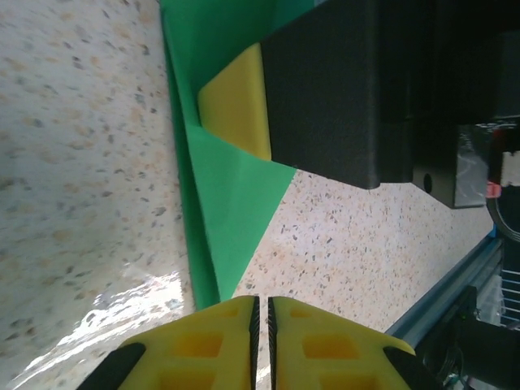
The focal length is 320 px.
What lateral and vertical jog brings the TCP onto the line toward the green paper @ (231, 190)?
left by 0.6 inches and up by 0.4 inches

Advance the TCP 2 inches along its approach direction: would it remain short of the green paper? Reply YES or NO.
YES

